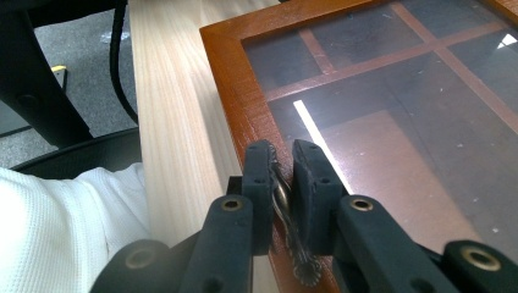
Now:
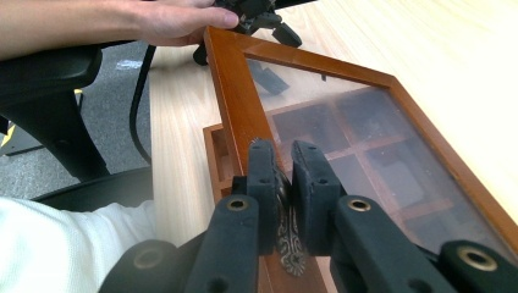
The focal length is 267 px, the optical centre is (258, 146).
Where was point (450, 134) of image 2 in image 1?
out of view
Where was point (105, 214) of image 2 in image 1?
[87, 179]
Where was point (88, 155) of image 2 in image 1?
[64, 116]
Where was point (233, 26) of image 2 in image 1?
out of view
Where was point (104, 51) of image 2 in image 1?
[86, 23]
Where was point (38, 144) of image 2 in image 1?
[21, 126]
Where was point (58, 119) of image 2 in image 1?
[14, 63]
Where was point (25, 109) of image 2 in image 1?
out of view
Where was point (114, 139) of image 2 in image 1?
[104, 116]
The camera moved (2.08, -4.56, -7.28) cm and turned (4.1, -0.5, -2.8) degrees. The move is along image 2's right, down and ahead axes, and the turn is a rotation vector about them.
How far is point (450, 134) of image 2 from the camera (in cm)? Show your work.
Same point in image 1: out of view, so can't triangulate
Depth by eye: about 29.3 cm
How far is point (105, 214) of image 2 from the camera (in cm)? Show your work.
Same point in image 1: (87, 179)
Lens distortion: small
Without the rotation = (87, 179) rotated by (-4.1, 0.5, 2.8) degrees = (87, 190)
Shift in y = 190 - 214 = -24 px
Pixels from centre = 190 - 146 = 44 px
Depth = (focal length * move down - pixels from centre * move ahead) / shift = (267 * (-4.56) - 44 * (-7.28)) / (-24) = (-1217.52 - (-320.32)) / (-24) = -897.2 / (-24) = 37.4 cm
